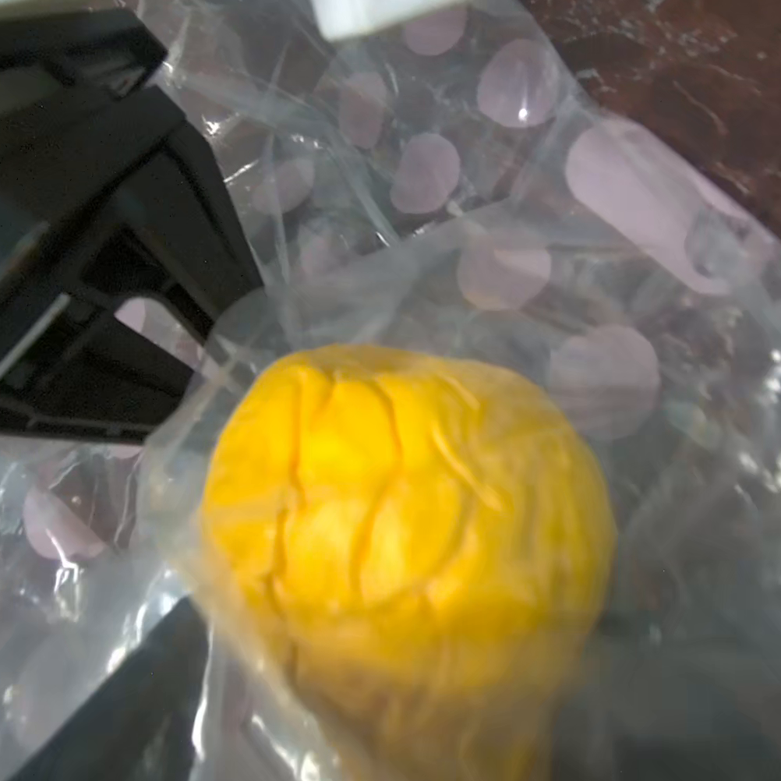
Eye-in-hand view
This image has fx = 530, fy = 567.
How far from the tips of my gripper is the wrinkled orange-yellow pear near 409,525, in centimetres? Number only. 3.2
